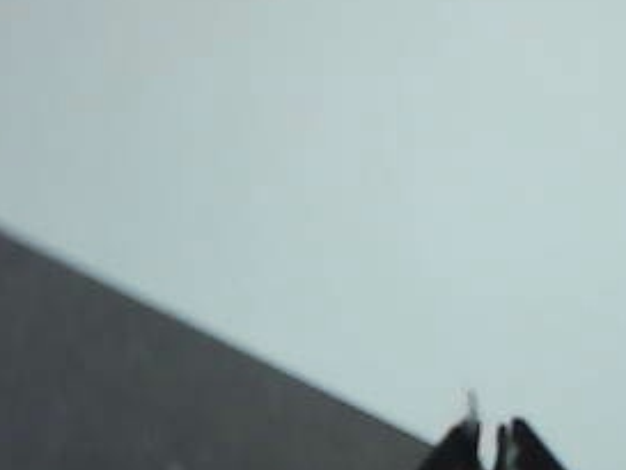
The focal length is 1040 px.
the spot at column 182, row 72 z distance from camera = 75.2 cm
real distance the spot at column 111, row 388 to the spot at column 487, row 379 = 28.9 cm
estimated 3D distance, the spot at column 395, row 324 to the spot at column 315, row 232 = 9.2 cm
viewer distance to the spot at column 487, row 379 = 79.4 cm
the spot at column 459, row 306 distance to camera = 78.2 cm
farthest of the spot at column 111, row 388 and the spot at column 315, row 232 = the spot at column 315, row 232
